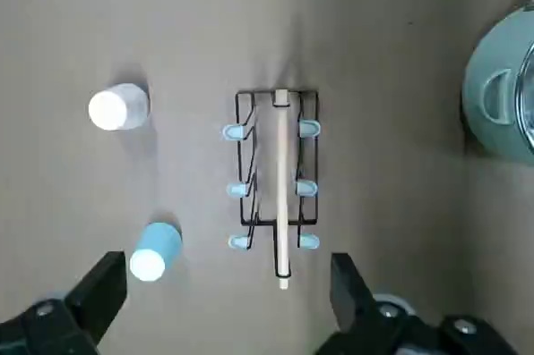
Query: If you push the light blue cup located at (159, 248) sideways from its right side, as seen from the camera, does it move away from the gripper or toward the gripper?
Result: away from the gripper
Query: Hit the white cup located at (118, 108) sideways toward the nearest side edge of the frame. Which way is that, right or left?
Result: left
